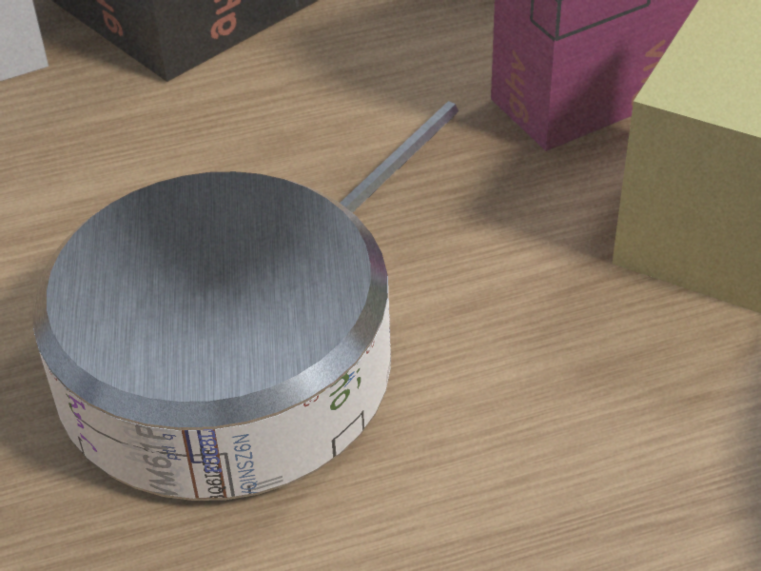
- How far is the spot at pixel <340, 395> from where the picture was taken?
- 30.9 centimeters
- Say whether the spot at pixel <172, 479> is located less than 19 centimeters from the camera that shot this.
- no
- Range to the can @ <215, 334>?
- 30.9 centimeters
